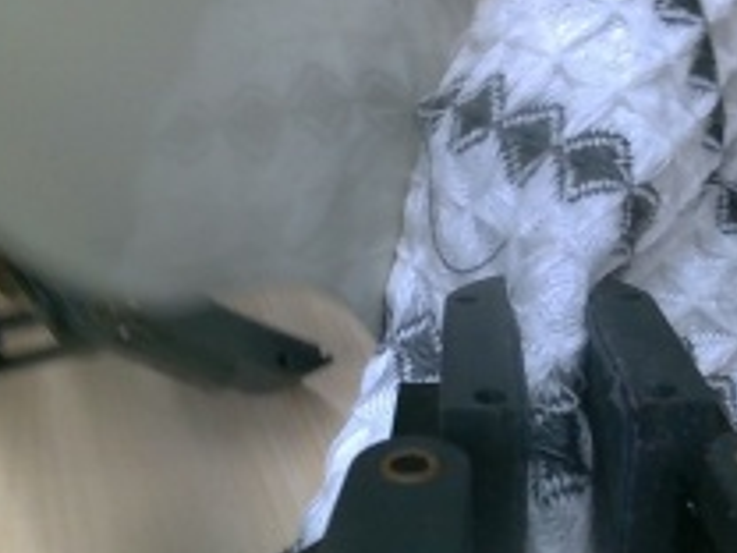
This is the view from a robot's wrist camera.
Out of the spot at pixel (58, 490) and the spot at pixel (636, 501), the one further from the camera is the spot at pixel (58, 490).
Out of the spot at pixel (175, 338) and the spot at pixel (47, 490), the one further from the camera is the spot at pixel (47, 490).
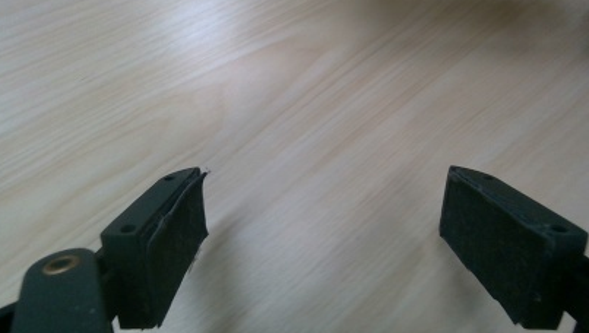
Out of the spot at pixel (9, 170) and the spot at pixel (259, 38), the one further from the camera is the spot at pixel (259, 38).
Out of the spot at pixel (513, 206) and the spot at pixel (255, 48), the one further from the camera is the spot at pixel (255, 48).
